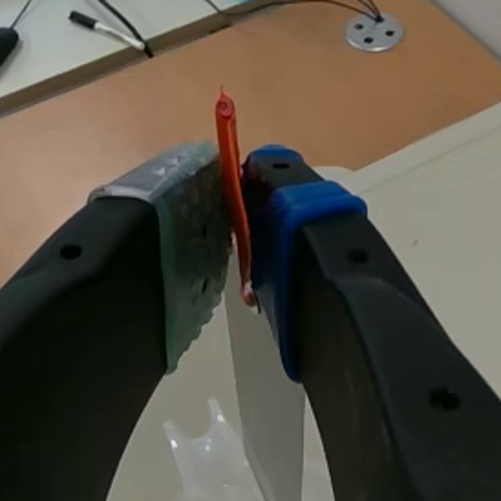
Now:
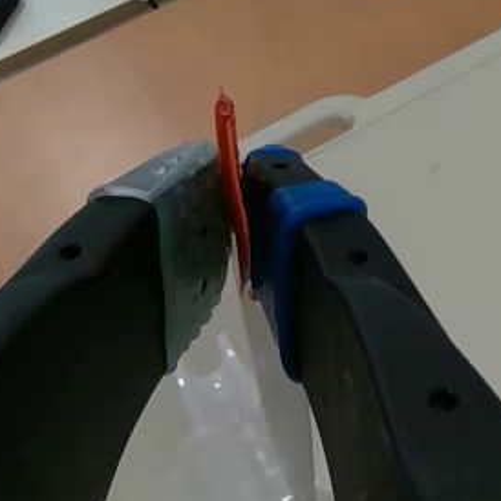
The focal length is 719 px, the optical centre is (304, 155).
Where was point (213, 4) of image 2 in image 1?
[206, 57]
